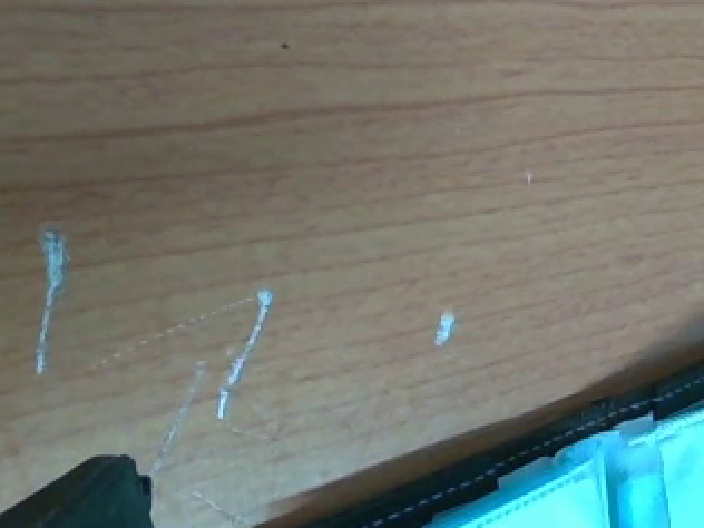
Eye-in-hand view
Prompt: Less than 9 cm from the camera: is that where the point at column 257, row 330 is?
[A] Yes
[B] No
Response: [B]

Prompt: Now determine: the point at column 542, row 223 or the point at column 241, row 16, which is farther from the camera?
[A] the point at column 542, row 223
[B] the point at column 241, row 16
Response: [A]

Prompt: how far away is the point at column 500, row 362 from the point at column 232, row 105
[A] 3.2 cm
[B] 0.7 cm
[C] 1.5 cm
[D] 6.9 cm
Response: [D]

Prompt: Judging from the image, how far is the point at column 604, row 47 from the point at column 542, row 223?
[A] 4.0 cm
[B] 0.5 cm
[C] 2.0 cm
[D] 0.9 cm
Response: [A]

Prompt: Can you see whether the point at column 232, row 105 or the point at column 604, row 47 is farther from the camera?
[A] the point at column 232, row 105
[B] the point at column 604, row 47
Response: [B]

